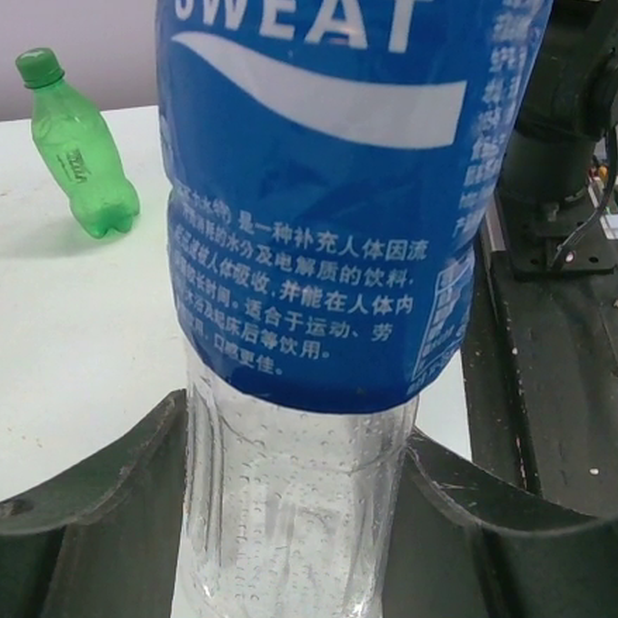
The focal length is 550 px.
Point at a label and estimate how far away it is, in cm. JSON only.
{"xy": [335, 127], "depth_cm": 5.9}
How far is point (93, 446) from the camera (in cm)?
36.8
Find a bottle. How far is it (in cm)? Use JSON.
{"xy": [71, 131], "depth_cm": 44.0}
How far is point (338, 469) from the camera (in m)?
0.10
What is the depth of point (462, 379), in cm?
35.9
